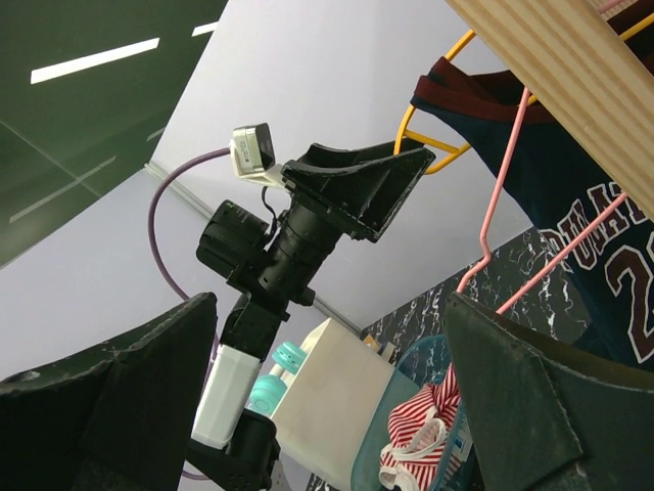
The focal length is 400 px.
[request] Camera-to-point <252, 163> range? [millimetres]
[reply] About 373 mm
[request] What's the range from the camera to point <183, 355>? [millimetres]
[reply] About 117 mm
[request] What's the spatial distance between point <477, 295> and point <252, 163>? [millimetres]
[reply] About 806 mm
[request] Point <79, 38> or point <477, 295>: which one is farther away from the camera?
[reply] Point <79, 38>
